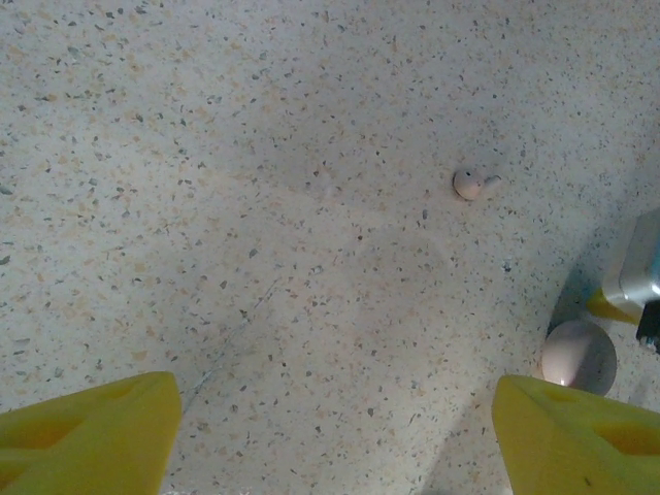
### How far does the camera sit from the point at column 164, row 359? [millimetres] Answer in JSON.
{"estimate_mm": 165}

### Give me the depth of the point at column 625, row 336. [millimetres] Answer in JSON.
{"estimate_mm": 273}

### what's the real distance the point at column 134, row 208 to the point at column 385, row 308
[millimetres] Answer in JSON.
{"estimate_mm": 125}

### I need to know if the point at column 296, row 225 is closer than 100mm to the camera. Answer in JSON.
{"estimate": false}

